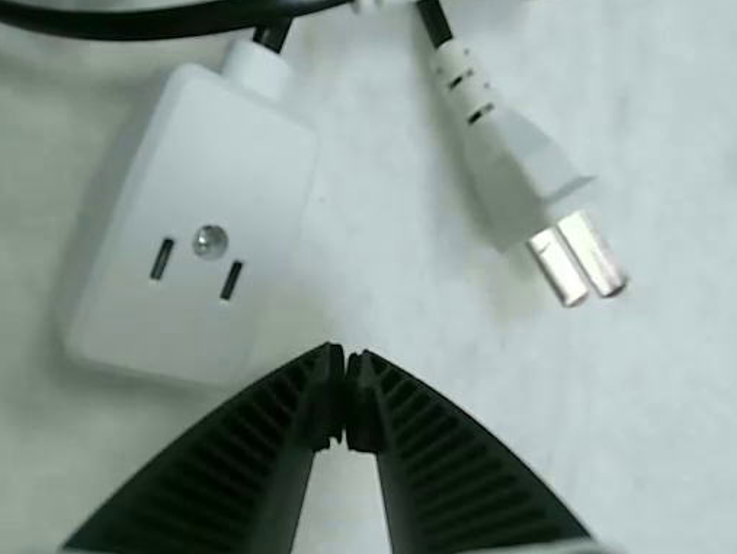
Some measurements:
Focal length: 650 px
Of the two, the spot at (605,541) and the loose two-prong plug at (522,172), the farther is the spot at (605,541).
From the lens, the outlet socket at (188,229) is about 4 in away.
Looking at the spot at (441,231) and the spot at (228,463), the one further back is the spot at (441,231).
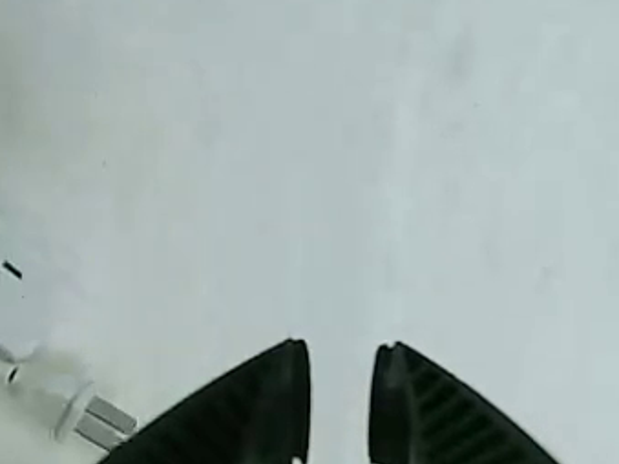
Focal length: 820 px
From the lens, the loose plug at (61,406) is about 10 in away.
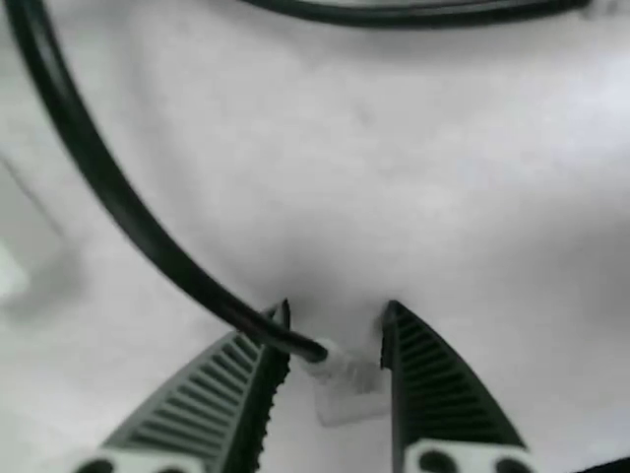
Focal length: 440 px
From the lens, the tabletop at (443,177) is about 4 in away.
